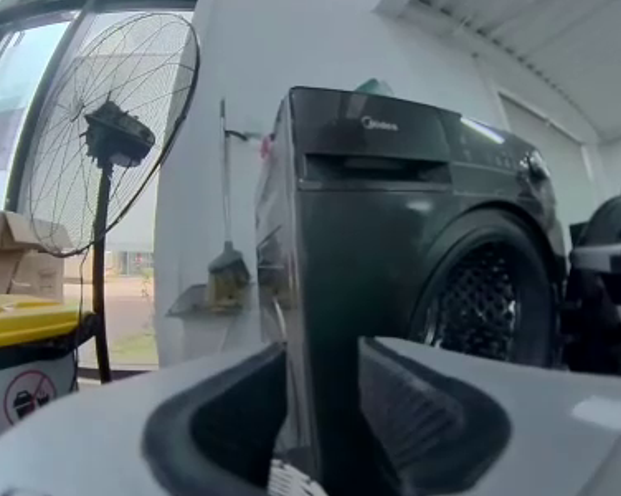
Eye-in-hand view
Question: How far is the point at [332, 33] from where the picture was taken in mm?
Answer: The range from the camera to the point at [332, 33] is 1155 mm.

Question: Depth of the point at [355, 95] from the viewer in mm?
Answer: From where the picture was taken, the point at [355, 95] is about 263 mm away.

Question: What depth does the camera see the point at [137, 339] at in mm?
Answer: From the viewpoint of this photo, the point at [137, 339] is 1080 mm away.

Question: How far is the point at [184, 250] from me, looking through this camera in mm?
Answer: The camera is separated from the point at [184, 250] by 874 mm.

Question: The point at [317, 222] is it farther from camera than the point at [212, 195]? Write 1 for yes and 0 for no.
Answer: 0

